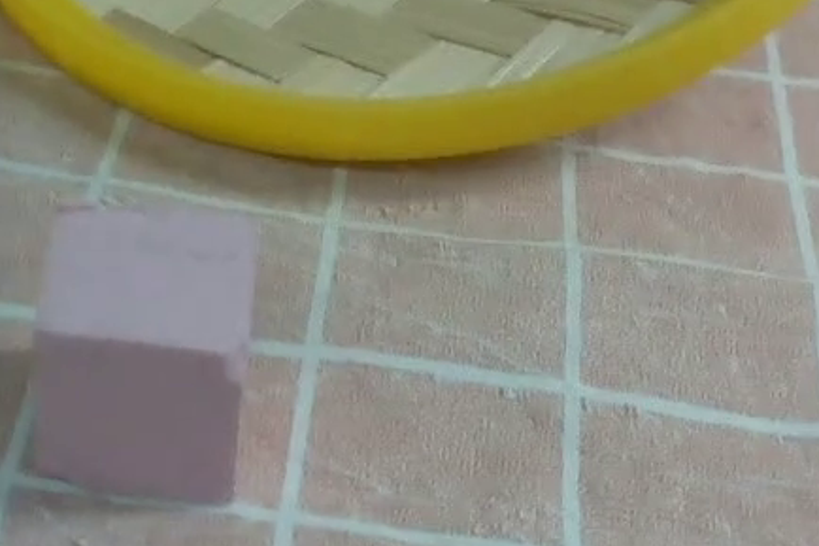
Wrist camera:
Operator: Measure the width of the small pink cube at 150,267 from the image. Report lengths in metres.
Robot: 0.034 metres
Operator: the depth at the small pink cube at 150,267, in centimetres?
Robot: 27.9 centimetres
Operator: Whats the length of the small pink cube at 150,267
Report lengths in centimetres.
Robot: 4.8 centimetres
